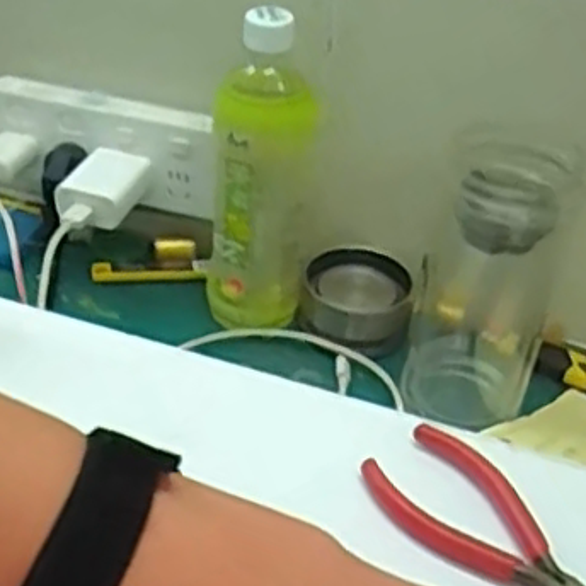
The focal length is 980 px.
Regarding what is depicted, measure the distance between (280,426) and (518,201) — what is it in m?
0.192

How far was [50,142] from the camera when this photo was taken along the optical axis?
2.305ft

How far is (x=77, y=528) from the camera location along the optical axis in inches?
9.24

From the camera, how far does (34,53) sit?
0.696 meters

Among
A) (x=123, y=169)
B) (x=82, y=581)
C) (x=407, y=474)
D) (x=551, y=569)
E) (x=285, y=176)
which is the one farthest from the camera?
(x=123, y=169)

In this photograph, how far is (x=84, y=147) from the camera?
697mm

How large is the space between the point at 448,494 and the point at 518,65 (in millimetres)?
305

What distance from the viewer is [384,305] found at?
2.180ft

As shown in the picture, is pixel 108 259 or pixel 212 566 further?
pixel 108 259

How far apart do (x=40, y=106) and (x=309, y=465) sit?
1.299ft

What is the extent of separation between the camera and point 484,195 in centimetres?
53.4

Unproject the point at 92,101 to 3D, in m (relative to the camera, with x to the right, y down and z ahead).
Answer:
(-0.140, -0.134, 0.681)

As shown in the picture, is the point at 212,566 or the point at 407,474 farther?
the point at 407,474

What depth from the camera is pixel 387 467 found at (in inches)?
16.18

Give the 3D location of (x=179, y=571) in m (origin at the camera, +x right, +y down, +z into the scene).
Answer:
(-0.028, 0.067, 0.239)

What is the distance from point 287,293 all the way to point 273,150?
0.345ft

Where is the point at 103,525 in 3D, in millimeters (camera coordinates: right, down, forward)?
(-46, 56, 238)

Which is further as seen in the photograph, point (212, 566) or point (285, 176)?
point (285, 176)

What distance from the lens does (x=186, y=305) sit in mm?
718

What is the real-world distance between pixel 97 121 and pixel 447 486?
396 millimetres

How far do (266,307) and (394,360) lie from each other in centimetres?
9.4

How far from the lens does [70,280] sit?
2.370 ft

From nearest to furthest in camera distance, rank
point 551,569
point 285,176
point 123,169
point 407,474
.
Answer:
point 551,569
point 407,474
point 285,176
point 123,169
